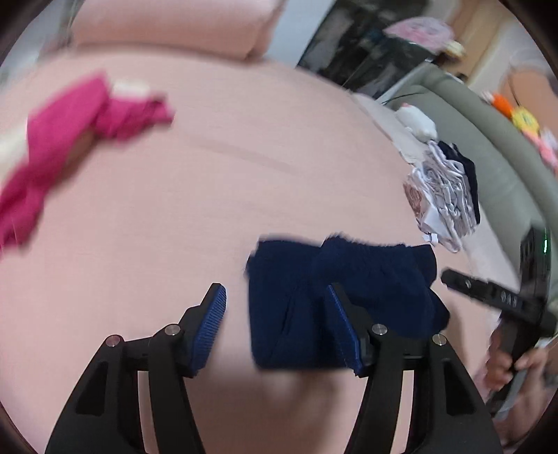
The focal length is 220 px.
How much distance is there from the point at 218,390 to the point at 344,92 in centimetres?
139.1

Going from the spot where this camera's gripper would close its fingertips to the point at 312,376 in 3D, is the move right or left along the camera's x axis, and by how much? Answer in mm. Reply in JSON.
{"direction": "right", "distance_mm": 28}

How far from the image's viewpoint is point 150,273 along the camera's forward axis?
12.5 cm

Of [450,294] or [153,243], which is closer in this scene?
[153,243]

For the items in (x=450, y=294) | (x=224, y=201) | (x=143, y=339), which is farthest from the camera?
(x=450, y=294)

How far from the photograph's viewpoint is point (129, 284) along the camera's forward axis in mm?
114

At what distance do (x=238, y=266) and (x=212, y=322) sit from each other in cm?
6.7

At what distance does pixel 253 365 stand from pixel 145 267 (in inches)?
3.80

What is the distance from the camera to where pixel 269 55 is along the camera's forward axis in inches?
53.95

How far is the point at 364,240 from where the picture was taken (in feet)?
0.800

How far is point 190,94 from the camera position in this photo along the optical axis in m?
0.289

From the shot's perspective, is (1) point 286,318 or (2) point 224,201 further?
(2) point 224,201

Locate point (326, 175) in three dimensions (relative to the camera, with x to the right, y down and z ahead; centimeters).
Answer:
(7.5, -8.1, 29.5)

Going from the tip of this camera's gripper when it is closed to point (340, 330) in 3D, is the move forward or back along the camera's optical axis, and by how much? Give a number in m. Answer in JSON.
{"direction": "back", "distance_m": 0.044}

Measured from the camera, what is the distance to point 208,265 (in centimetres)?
14.7

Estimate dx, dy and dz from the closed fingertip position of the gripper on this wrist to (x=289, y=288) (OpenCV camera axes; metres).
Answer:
(0.011, 0.006, 0.019)

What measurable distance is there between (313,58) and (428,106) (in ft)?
3.687

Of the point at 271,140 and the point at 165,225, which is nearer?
the point at 165,225

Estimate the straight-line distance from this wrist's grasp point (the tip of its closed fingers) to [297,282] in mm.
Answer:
30

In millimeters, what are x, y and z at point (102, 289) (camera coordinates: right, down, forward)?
(-111, 38, 102)

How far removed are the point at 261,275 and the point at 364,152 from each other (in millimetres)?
425

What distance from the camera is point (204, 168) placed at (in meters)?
0.201

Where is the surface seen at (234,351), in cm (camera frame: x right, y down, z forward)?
(-2.6, 7.6, 12.0)

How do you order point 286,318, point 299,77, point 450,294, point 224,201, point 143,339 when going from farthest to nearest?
1. point 299,77
2. point 450,294
3. point 224,201
4. point 286,318
5. point 143,339

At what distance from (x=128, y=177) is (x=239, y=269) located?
131 millimetres

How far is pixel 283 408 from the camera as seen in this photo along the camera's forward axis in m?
0.106

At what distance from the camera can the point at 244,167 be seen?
0.228 meters
